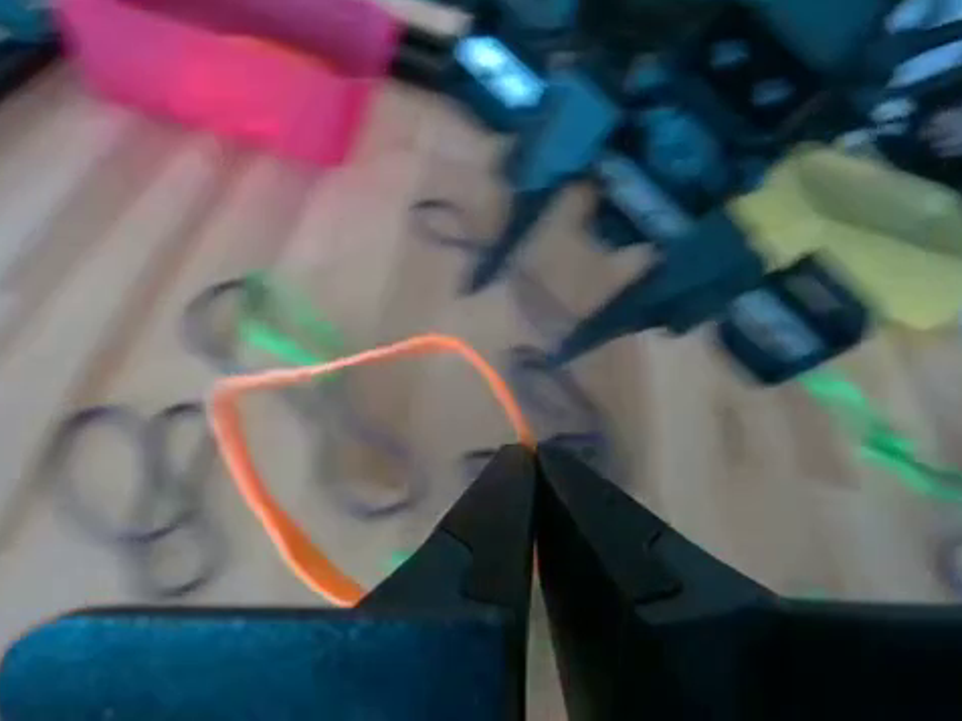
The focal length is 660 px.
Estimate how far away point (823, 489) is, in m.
0.373
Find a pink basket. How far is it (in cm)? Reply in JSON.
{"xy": [259, 65], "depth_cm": 39.2}
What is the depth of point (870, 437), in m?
0.417
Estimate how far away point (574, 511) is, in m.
0.079
